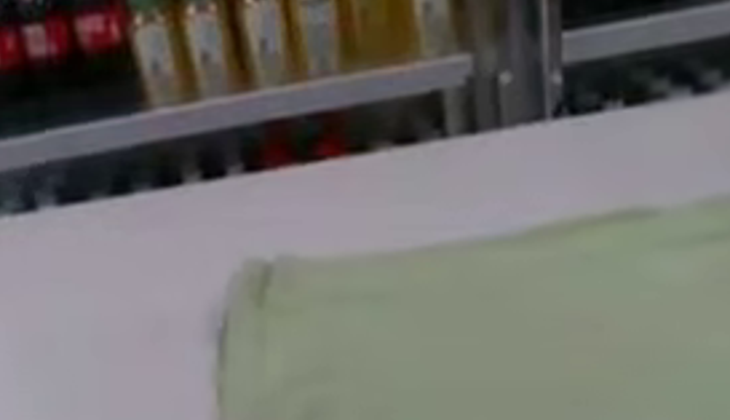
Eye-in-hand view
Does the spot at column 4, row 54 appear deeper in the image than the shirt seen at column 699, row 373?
Yes.
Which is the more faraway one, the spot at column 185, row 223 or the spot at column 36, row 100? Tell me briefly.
That would be the spot at column 36, row 100.
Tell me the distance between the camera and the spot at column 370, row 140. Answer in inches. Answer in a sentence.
The camera is 55.9 in from the spot at column 370, row 140.
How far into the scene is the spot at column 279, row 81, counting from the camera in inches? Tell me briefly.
It's about 47.4 in away.
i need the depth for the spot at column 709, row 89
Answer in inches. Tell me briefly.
Its depth is about 53.7 in.
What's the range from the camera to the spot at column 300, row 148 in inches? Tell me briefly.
It's about 52.8 in away.
